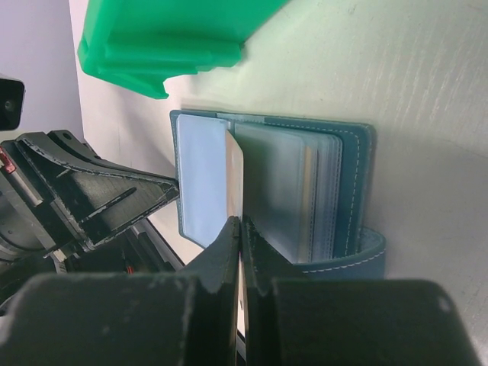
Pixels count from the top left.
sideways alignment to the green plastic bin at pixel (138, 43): 1.6 inches left
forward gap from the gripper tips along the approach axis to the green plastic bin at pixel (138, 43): 1.5 inches
